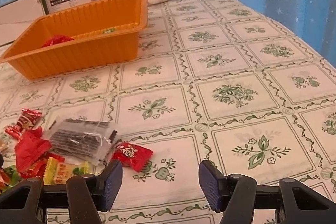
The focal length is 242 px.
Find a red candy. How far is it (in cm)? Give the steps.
Location: (134, 153)
Edge pixels: (115, 149), (148, 162)
Apparent size = √((148 - 115)² + (162 - 149)²) = 35 px
Real size ≈ 3.4 cm
Depth = focal length × real size / apparent size = 242 × 3.4 / 35 = 23.5 cm
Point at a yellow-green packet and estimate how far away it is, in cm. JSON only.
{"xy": [64, 169], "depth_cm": 21.3}
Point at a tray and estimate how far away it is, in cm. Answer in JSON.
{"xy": [84, 42], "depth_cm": 34.4}
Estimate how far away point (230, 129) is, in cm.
24.0
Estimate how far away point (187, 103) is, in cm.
28.3
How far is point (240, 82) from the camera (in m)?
0.30
